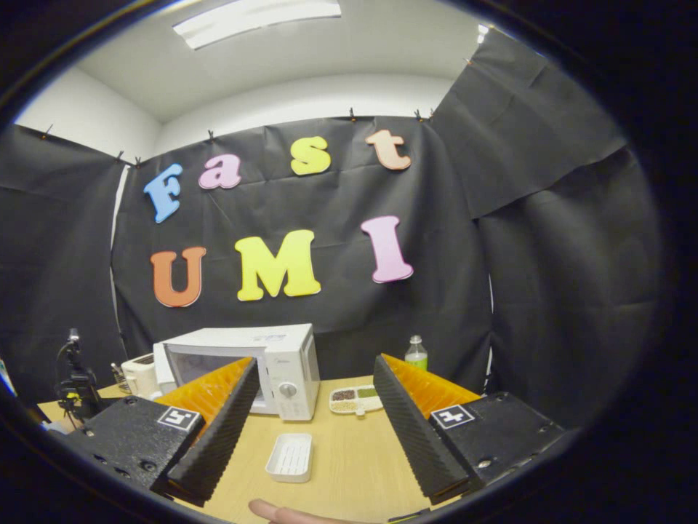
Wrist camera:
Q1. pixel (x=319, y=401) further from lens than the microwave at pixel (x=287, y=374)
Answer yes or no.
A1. yes

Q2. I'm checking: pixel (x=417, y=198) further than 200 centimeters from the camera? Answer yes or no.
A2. no

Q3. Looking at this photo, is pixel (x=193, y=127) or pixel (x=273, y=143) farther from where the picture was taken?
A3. Pixel (x=193, y=127) is further away.

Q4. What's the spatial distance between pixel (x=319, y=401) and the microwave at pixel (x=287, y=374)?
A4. Around 22.8 centimeters, point to point.

